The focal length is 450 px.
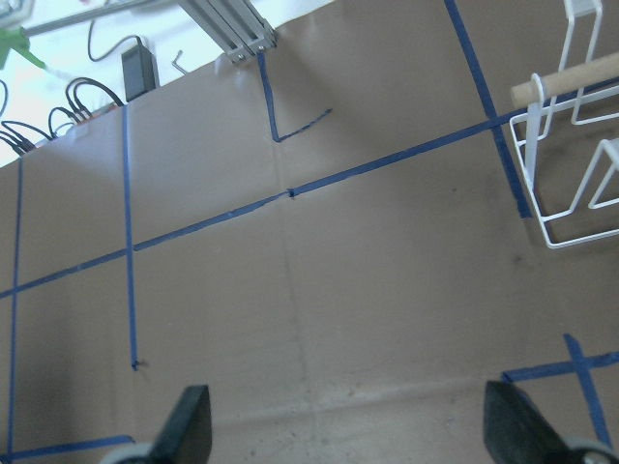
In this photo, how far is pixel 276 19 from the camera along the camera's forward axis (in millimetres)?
706

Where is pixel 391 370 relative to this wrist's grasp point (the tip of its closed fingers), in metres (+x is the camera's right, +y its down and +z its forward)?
(0.066, 0.078, 0.280)

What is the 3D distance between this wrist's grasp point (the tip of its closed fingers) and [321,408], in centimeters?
32.4

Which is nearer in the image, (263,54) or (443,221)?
(443,221)

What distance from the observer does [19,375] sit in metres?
0.656

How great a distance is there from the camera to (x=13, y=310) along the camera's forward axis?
69.7 centimetres

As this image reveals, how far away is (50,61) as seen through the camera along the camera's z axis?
3.096 feet

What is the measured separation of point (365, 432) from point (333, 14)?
0.491m

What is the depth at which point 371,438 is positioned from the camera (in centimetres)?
43.3

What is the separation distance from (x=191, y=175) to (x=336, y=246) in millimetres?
239

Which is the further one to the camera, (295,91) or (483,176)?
(295,91)

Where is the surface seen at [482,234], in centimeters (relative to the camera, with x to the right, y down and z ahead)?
(16.5, 0.2, 43.6)

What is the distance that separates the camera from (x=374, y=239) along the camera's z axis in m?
0.480

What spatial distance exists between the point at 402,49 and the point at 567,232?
0.272 metres

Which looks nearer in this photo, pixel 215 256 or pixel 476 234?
pixel 476 234

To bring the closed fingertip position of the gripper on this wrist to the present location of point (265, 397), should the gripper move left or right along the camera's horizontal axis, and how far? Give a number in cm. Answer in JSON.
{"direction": "left", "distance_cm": 6.2}

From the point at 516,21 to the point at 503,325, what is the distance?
0.316 m

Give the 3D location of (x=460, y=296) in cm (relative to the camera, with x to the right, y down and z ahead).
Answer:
(14.3, 6.2, 43.1)

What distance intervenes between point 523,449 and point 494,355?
0.313 m

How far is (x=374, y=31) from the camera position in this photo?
0.542 m

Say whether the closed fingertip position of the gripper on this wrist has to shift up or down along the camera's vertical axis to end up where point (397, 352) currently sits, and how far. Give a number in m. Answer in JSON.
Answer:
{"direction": "down", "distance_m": 0.061}

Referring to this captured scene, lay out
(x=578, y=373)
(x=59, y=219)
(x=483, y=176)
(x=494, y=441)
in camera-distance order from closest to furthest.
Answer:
(x=494, y=441) < (x=578, y=373) < (x=483, y=176) < (x=59, y=219)

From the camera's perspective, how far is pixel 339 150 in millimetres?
524

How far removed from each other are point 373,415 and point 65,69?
89.9cm

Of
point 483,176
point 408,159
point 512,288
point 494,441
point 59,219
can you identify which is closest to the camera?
point 494,441

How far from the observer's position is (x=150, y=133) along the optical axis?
661mm

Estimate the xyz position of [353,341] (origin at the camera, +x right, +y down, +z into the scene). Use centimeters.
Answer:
(4.3, 11.3, 46.3)
